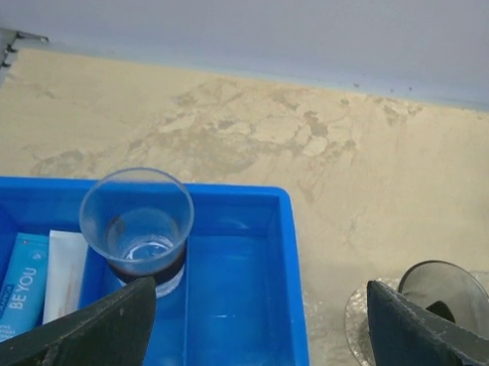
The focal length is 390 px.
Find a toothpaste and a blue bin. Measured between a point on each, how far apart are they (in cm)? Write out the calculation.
Toothpaste: pixel (17, 294), depth ≈ 32.6 cm
Blue bin: pixel (290, 284), depth ≈ 31.9 cm
Gap in the image plane ≈ 23.3 cm
Depth gap = 32.6 − 31.9 = 0.7 cm
Distance = √(gap in the image plane² + depth gap²) = √(23.3² + 0.7²) = 23.3 cm
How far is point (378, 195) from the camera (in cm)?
48.8
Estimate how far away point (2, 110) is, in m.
0.45
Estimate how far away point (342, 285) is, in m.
0.42
